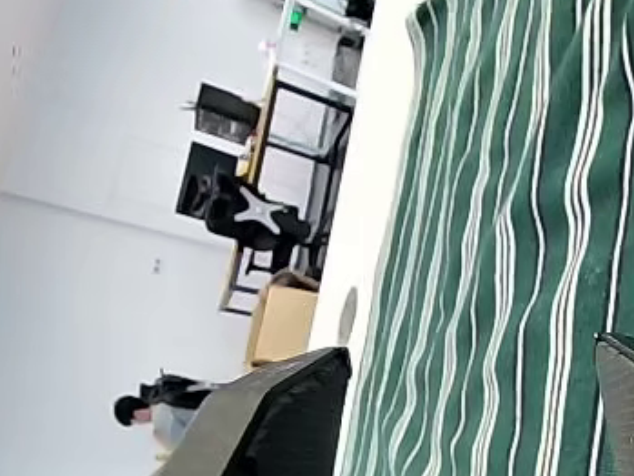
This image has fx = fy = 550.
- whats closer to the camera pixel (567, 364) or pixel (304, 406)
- Pixel (304, 406) is in front.
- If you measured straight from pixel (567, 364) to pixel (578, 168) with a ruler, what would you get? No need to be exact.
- I'd say 7 cm.
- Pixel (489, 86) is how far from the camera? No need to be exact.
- About 30 cm from the camera.
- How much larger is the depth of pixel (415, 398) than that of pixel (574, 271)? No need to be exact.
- Close to 12 cm.
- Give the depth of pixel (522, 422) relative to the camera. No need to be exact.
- Looks like 18 cm.
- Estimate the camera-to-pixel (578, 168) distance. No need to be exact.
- Pixel (578, 168) sits about 18 cm away.
